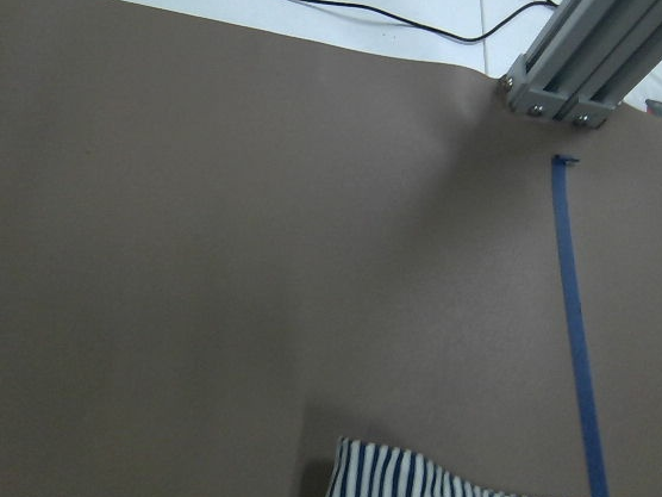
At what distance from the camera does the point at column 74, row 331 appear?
Approximately 257 mm.
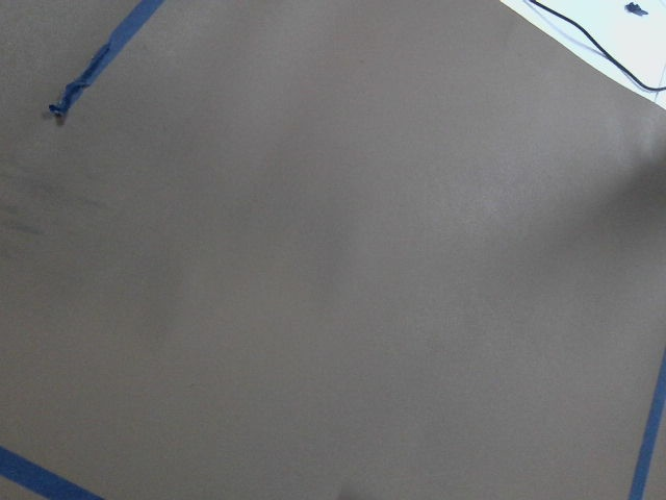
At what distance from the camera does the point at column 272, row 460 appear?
Approximately 242 mm.
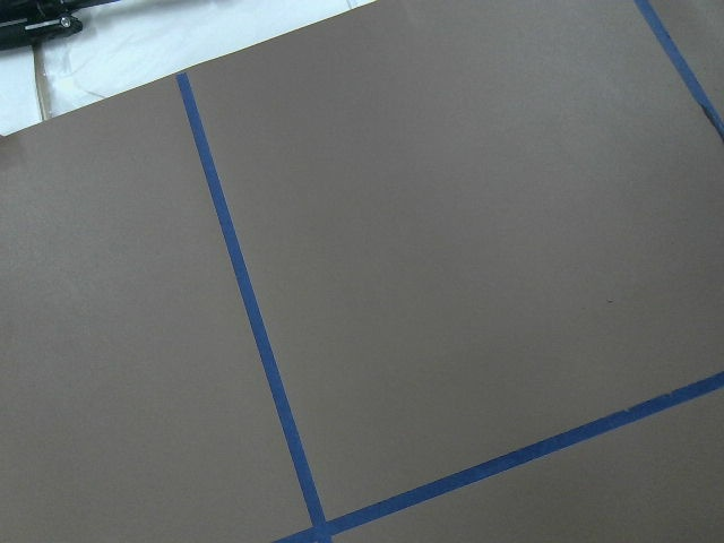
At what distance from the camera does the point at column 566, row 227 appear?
Approximately 414 mm.
